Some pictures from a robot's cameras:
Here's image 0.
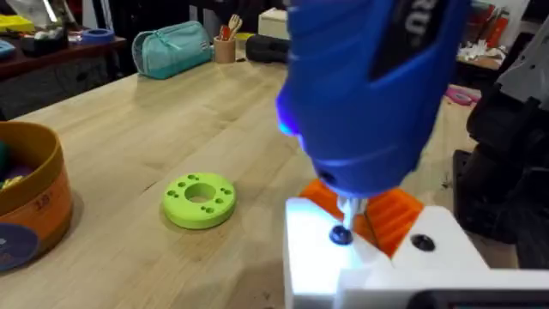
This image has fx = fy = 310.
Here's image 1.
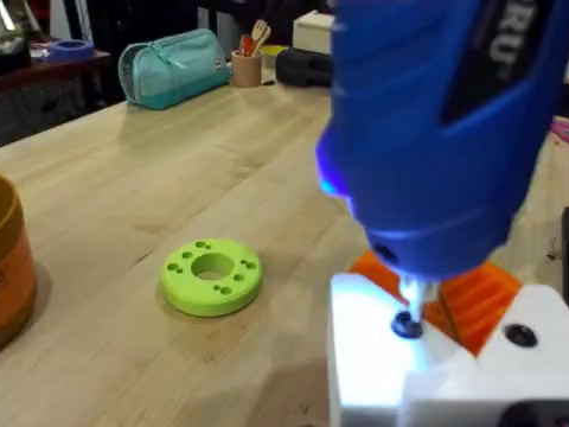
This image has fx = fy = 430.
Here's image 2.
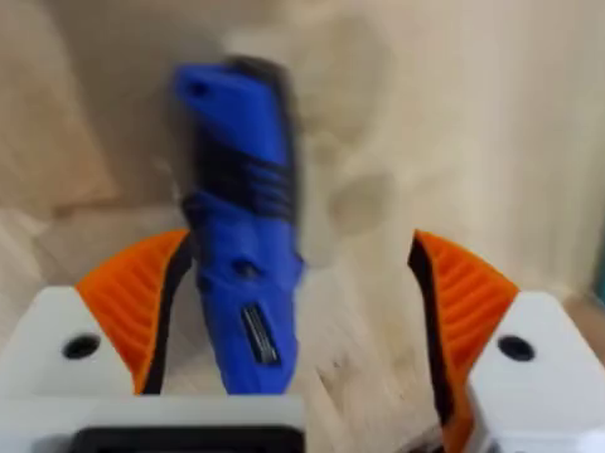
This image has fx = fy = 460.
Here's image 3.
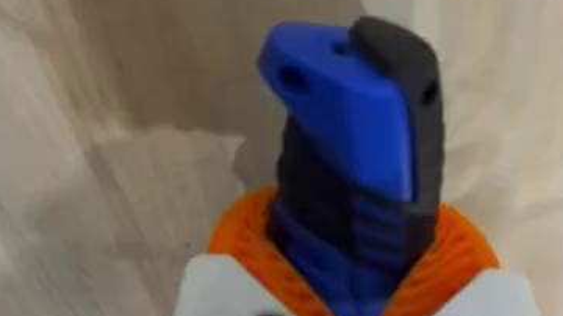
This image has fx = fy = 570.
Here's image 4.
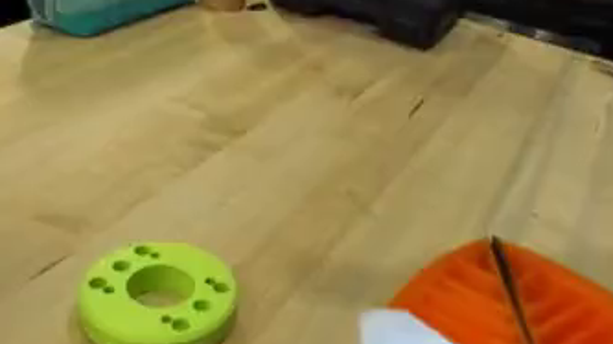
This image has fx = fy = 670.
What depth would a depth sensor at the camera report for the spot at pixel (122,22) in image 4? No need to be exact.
31 in
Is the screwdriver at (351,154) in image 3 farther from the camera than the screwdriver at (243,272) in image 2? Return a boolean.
false
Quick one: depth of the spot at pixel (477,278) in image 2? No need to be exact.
6 in
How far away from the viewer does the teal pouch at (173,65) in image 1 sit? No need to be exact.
29 in
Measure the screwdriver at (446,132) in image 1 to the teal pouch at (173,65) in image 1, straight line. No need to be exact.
28 in
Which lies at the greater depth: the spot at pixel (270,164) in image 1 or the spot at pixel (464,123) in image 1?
the spot at pixel (270,164) in image 1
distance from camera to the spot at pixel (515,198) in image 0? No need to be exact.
15 in
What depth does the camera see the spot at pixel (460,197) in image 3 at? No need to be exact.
10 in
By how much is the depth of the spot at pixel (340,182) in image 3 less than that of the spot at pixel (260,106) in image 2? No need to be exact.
2 in
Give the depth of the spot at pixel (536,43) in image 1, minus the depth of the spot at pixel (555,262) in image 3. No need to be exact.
-9 in
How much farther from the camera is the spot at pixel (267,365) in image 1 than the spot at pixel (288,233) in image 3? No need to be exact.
7 in
